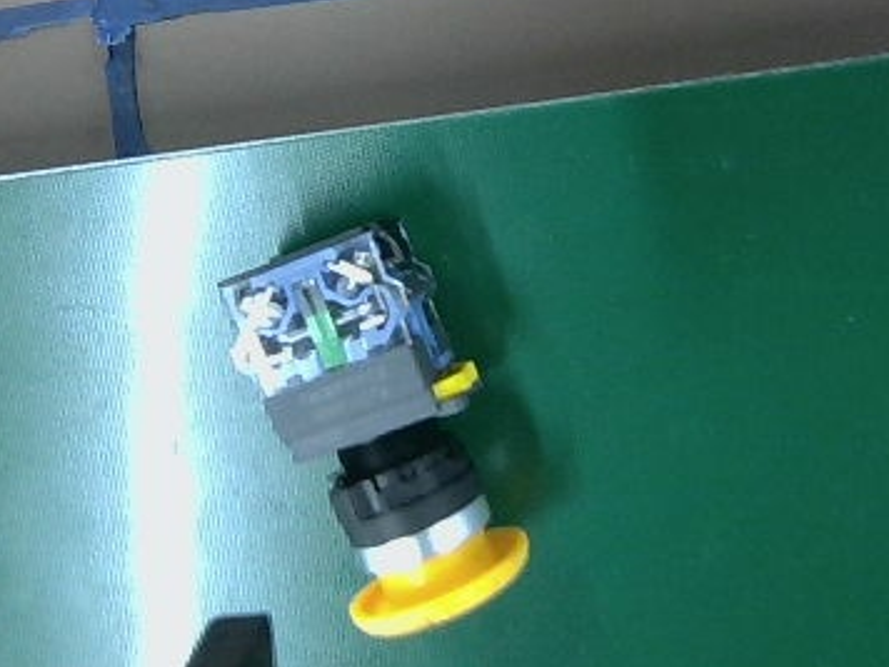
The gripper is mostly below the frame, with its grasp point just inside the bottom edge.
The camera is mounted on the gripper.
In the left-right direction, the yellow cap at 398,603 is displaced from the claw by 40 mm to the left.
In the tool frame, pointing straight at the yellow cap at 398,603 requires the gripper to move down.
